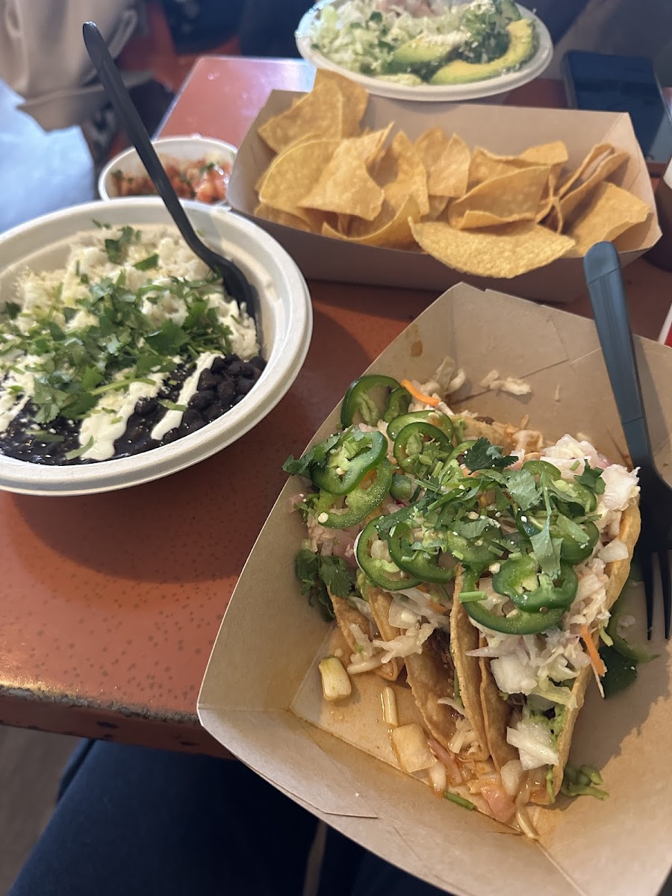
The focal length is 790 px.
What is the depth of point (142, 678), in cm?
29.3
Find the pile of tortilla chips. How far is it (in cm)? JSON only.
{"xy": [435, 190], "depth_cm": 41.0}
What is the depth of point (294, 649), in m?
0.296
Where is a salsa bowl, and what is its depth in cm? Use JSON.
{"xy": [176, 166], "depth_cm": 48.7}
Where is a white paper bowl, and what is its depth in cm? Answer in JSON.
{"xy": [164, 151], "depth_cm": 48.4}
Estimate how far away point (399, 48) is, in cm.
52.7
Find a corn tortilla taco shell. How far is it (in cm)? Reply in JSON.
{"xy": [579, 684], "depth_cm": 27.1}
